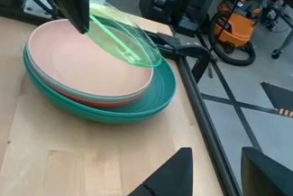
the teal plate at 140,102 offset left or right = 3 in to the left
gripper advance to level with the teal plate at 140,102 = 14 in
